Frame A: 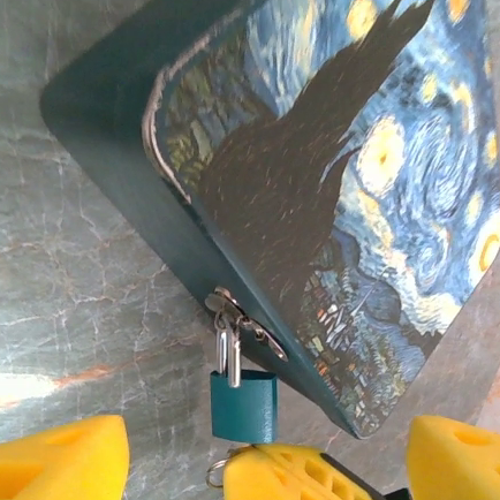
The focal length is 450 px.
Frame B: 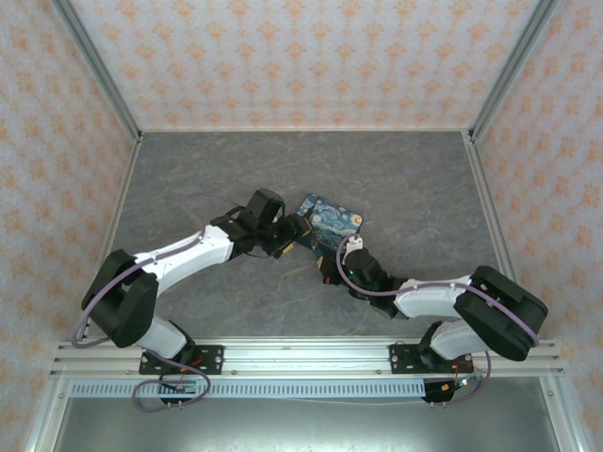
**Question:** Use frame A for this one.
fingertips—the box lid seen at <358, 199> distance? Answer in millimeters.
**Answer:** Approximately 76 millimeters

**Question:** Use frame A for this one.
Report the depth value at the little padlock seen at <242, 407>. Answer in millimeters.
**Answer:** Approximately 161 millimeters

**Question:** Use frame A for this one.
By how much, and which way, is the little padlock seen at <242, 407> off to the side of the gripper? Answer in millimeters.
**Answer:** Left: 8 millimeters

